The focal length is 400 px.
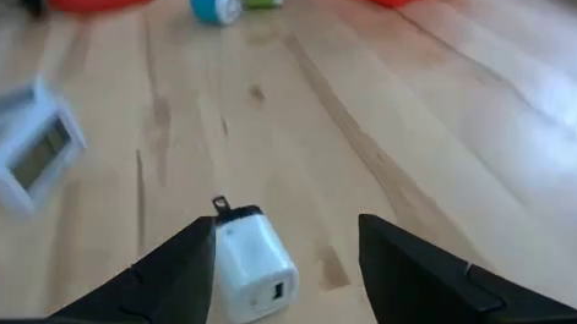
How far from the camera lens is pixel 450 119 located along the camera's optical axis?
0.238 m

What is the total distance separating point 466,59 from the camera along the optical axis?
0.282m

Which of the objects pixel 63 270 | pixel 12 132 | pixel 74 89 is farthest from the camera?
pixel 74 89

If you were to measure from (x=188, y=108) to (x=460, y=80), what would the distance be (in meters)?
0.179

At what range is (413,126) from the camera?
0.771 feet

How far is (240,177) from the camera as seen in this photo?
0.708 feet

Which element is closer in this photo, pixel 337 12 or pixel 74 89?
pixel 74 89

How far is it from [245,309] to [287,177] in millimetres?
82

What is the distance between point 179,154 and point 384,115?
0.125m

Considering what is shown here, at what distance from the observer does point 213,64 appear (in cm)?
30.9

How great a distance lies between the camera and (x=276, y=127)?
9.64 inches

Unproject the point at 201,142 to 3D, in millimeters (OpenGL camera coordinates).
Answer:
(-53, 12, -241)

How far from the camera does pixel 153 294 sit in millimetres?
63

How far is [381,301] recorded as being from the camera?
9.2 centimetres

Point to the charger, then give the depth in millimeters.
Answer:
(254, 263), 143 millimeters

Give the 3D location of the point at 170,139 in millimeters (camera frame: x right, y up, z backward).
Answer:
(-73, 14, -245)

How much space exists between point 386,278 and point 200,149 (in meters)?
0.168

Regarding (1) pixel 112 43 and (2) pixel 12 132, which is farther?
(1) pixel 112 43
